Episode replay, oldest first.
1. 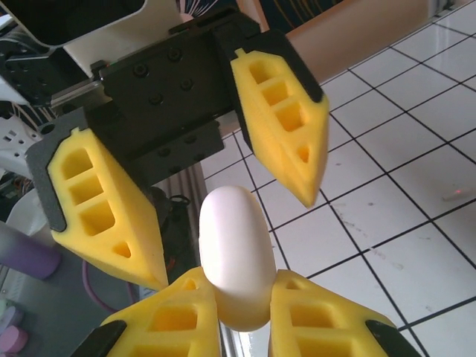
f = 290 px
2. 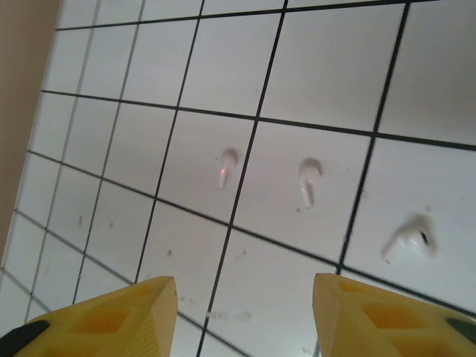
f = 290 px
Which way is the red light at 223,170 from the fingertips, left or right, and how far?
Left 0.016 meters

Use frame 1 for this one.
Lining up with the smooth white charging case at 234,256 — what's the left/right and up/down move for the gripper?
Left 0.003 meters; up 0.019 meters

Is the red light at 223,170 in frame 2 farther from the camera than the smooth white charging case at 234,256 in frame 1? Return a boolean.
True

